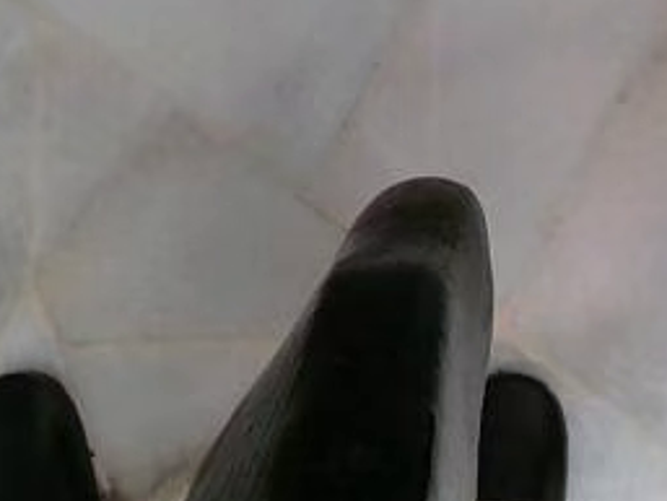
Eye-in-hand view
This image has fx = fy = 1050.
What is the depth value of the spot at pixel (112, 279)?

70.1 centimetres.

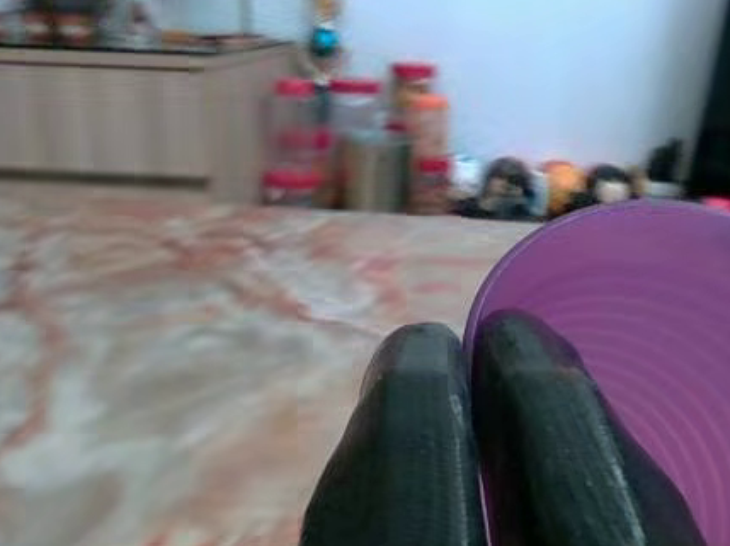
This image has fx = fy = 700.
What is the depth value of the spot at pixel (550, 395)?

7.0 centimetres.

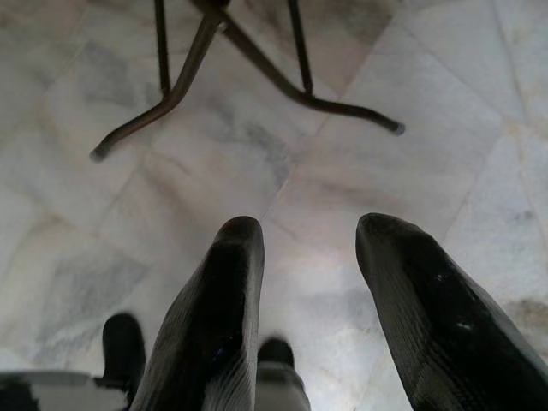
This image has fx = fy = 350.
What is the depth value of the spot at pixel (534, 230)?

69.3 centimetres.

